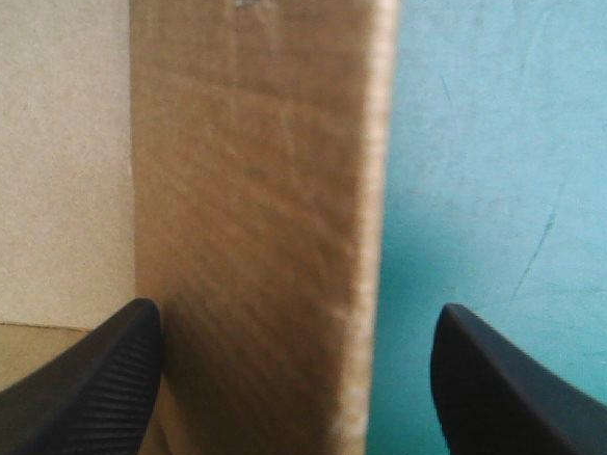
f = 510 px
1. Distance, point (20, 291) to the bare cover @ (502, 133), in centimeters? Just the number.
17.0
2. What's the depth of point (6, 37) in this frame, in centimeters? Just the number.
16.1
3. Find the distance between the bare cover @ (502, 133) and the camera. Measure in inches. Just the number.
6.6
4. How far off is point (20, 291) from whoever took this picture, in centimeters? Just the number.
17.8
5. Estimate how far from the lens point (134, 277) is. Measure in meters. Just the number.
0.170
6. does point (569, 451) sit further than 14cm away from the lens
No
